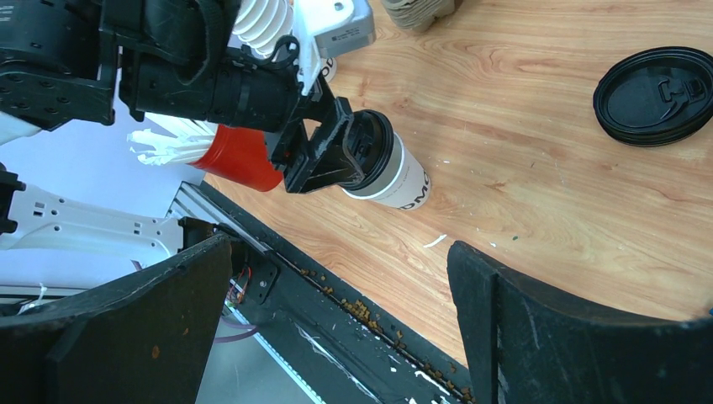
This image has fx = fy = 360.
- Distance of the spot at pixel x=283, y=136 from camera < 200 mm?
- No
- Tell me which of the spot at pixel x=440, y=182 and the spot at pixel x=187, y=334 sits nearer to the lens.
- The spot at pixel x=187, y=334
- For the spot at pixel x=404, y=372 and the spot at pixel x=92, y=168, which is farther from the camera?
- The spot at pixel x=92, y=168
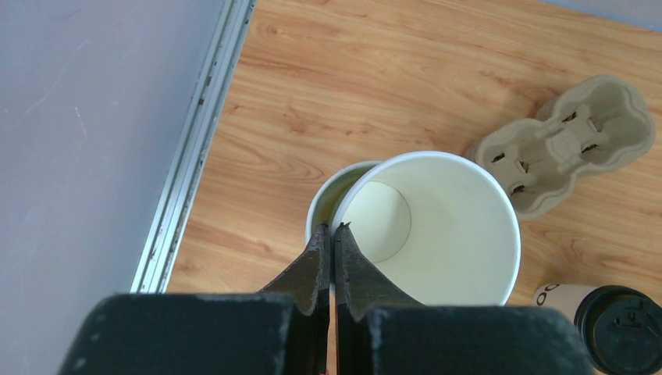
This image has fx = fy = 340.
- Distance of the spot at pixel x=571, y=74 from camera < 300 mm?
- No
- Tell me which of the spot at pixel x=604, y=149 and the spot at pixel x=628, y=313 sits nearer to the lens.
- The spot at pixel x=628, y=313
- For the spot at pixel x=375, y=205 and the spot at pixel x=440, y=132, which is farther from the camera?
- The spot at pixel x=440, y=132
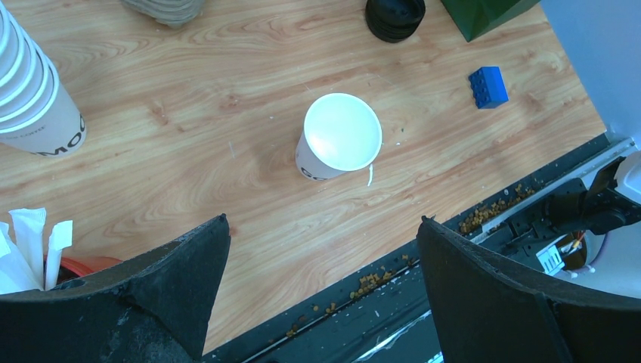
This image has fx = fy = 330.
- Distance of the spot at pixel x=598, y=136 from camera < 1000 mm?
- Yes
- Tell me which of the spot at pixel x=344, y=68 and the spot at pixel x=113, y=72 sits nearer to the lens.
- The spot at pixel x=113, y=72
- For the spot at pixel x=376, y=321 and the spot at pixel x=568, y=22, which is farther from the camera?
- The spot at pixel x=568, y=22
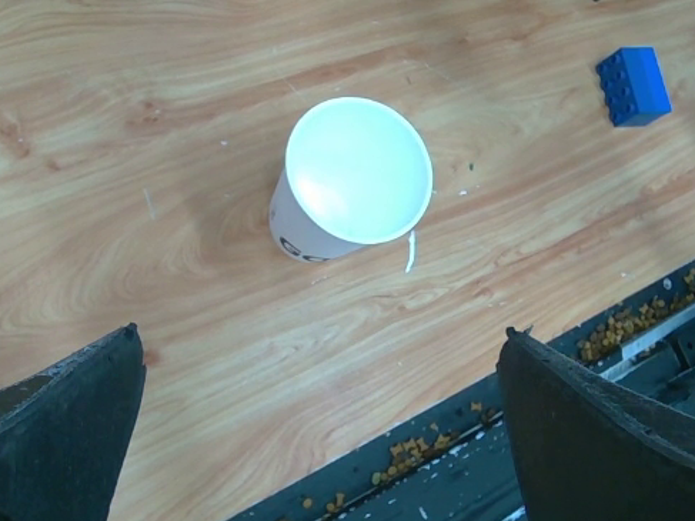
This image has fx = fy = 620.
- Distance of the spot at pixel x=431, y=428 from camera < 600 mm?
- Yes
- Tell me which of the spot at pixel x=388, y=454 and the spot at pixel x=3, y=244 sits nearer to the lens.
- The spot at pixel x=3, y=244
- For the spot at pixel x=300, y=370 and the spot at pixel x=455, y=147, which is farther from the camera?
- The spot at pixel x=455, y=147
